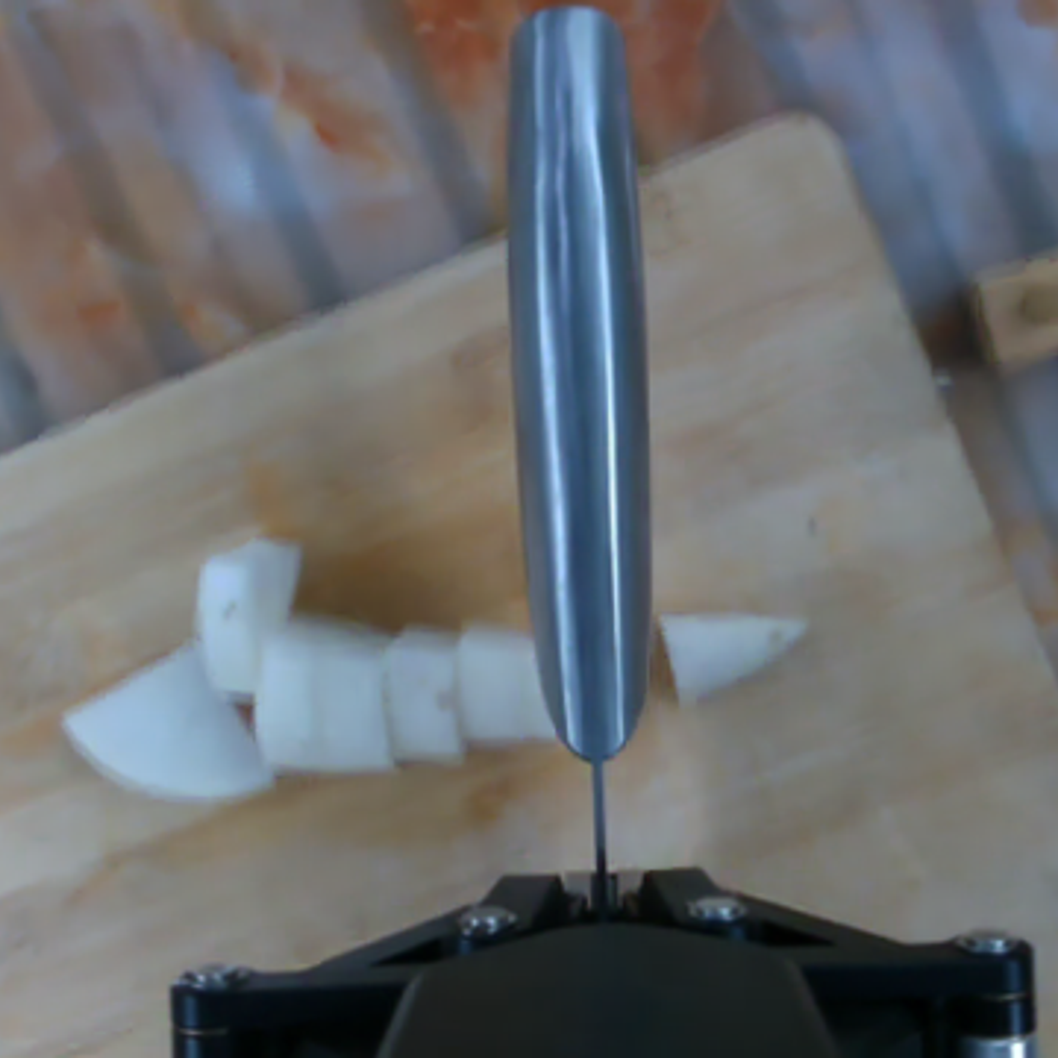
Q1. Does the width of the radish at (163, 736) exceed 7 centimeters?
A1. no

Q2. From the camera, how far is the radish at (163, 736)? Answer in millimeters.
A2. 314

